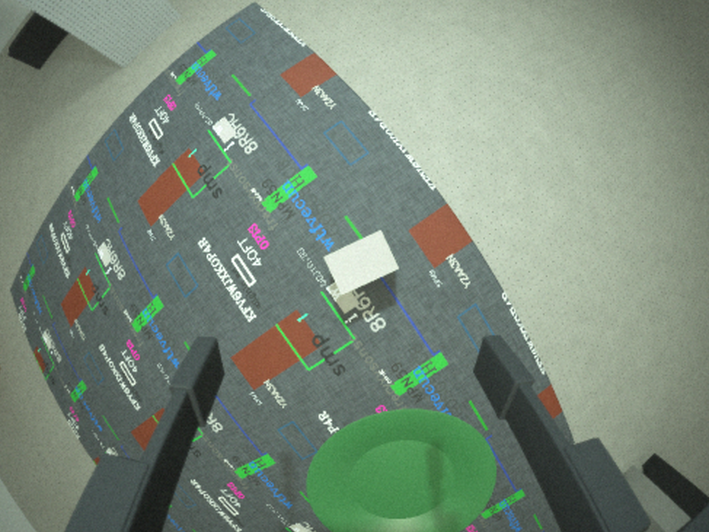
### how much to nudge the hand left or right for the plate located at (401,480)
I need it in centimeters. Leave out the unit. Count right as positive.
6.1

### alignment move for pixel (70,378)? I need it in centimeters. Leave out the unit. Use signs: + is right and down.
-37.7, 17.6

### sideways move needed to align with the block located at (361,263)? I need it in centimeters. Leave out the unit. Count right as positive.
1.5

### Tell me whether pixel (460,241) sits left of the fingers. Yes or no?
no

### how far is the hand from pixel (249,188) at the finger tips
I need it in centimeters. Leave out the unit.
21.4

